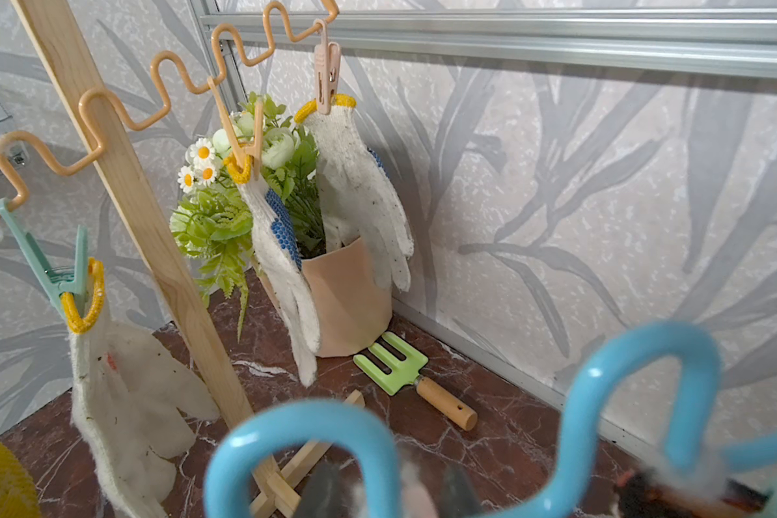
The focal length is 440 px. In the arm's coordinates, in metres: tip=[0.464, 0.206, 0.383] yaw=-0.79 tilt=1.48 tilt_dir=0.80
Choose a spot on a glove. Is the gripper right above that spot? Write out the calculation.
Glove: at (362, 209)
Going straight down, the gripper lands at: (387, 482)
Error right in the picture ≈ -0.049 m
Error up in the picture ≈ 0.354 m
Picture right, in the arm's axes = (cos(yaw), sin(yaw)) = (cos(-0.79), sin(-0.79)) = (0.704, -0.710)
Picture up, in the arm's axes = (-sin(yaw), cos(yaw)) = (0.710, 0.704)
Move = error right · picture right + error up · picture up = -0.049 · (0.704, -0.710) + 0.354 · (0.710, 0.704) = (0.217, 0.284) m
Target = tip + move = (0.464, 0.206) + (0.217, 0.284) = (0.681, 0.490) m
Length of the move = √(0.217² + 0.284²) = 0.357 m
Lined up (within 0.02 m)? 0.357 ≥ 0.02, so no
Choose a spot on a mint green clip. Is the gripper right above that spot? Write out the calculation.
Mint green clip: at (58, 282)
Going straight down, the gripper lands at: (387, 482)
Error right in the picture ≈ -0.202 m
Error up in the picture ≈ 0.150 m
Picture right, in the arm's axes = (cos(yaw), sin(yaw)) = (cos(-0.79), sin(-0.79)) = (0.704, -0.710)
Picture up, in the arm's axes = (-sin(yaw), cos(yaw)) = (0.710, 0.704)
Move = error right · picture right + error up · picture up = -0.202 · (0.704, -0.710) + 0.150 · (0.710, 0.704) = (-0.036, 0.249) m
Target = tip + move = (0.464, 0.206) + (-0.036, 0.249) = (0.428, 0.455) m
Length of the move = √((-0.036)² + 0.249²) = 0.252 m
Lined up (within 0.02 m)? 0.252 ≥ 0.02, so no
